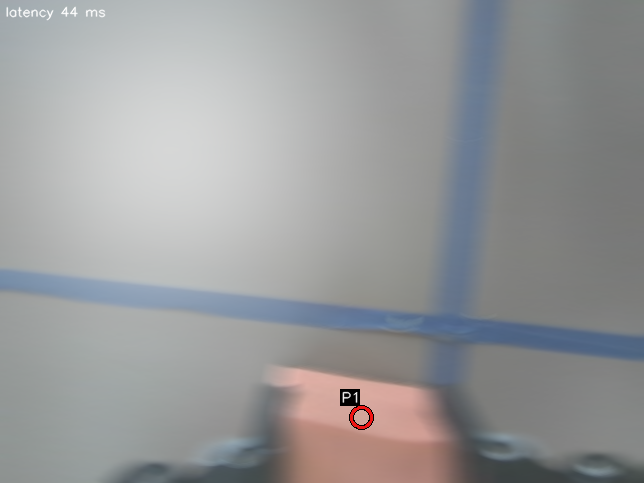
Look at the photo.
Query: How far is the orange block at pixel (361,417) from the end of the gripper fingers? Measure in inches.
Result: 0.4
